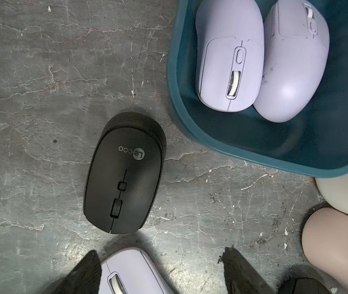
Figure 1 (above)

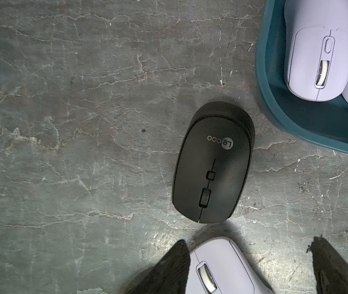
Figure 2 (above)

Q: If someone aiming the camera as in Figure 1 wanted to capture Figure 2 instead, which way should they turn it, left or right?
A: left
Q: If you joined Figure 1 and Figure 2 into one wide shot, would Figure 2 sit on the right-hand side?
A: no
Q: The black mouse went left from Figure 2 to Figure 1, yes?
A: yes
